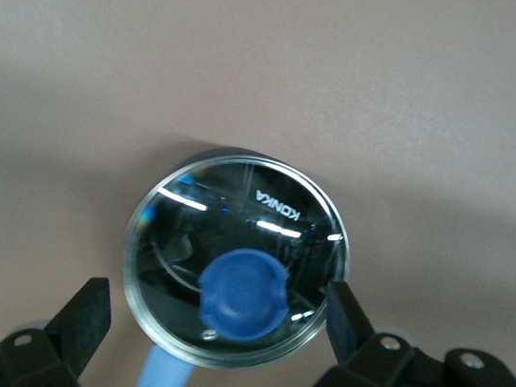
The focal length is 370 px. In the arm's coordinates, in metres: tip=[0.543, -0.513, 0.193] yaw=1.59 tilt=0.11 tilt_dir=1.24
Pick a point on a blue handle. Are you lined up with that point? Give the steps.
Blue handle: at (164, 370)
Where the gripper would land: (212, 224)
Error right in the image ≈ -0.042 m
Error up in the image ≈ -0.117 m
Image right, in the arm's axes = (cos(yaw), sin(yaw)) = (cos(1.59), sin(1.59)) = (-0.019, 1.000)
Image up, in the arm's axes = (-sin(yaw), cos(yaw)) = (-1.000, -0.019)
Move = error right × image right + error up × image up = -0.042 × (-0.019, 1.000) + (-0.117) × (-1.000, -0.019) = (0.118, -0.040) m
New position = tip + move = (0.543, -0.513) + (0.118, -0.040) = (0.661, -0.553) m
Length of the move = √(0.118² + (-0.040)²) = 0.125 m
Lined up (within 0.02 m)? 0.125 ≥ 0.02, so no
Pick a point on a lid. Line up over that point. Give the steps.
Lid: at (230, 201)
Where the gripper would land: (212, 224)
Error right in the image ≈ 0.013 m
Error up in the image ≈ 0.019 m
Image right, in the arm's axes = (cos(yaw), sin(yaw)) = (cos(1.59), sin(1.59)) = (-0.019, 1.000)
Image up, in the arm's axes = (-sin(yaw), cos(yaw)) = (-1.000, -0.019)
Move = error right × image right + error up × image up = 0.013 × (-0.019, 1.000) + 0.019 × (-1.000, -0.019) = (-0.019, 0.013) m
New position = tip + move = (0.543, -0.513) + (-0.019, 0.013) = (0.524, -0.500) m
Length of the move = √((-0.019)² + 0.013²) = 0.023 m
Already lined up (within 0.02 m)? 0.023 ≥ 0.02, so no
